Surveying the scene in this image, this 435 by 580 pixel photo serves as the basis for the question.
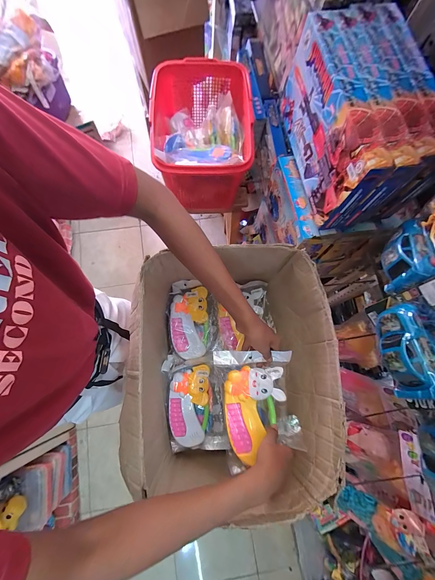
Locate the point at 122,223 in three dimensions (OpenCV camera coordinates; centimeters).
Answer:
(-61.8, -41.0, 153.2)

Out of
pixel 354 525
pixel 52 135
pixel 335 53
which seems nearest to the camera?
pixel 52 135

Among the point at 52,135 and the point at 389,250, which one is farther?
the point at 389,250

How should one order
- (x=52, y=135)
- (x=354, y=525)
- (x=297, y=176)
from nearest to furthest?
(x=52, y=135)
(x=297, y=176)
(x=354, y=525)

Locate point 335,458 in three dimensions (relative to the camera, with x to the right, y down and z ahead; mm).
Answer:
(191, 277, 367)

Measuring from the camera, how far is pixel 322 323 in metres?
0.44

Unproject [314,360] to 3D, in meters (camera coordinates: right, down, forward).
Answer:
(0.197, 0.149, 0.476)

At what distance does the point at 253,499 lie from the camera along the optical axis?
303 millimetres

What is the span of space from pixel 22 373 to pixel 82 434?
124.5 centimetres

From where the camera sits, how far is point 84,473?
3.438 ft

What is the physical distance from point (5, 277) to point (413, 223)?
0.61m

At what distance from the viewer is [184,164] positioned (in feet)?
2.21

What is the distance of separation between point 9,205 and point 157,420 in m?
0.51

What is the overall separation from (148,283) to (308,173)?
496 mm

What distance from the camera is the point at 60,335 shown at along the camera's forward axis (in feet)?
0.89

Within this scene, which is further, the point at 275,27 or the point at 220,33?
the point at 220,33

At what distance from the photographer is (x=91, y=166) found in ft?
0.82

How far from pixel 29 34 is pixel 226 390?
69.87 inches

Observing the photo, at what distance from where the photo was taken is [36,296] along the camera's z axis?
0.762 ft

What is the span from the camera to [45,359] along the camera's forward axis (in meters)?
0.25

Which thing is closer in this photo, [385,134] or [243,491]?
[243,491]

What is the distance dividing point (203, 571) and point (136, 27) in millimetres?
2314

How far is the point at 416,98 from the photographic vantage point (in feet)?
1.67
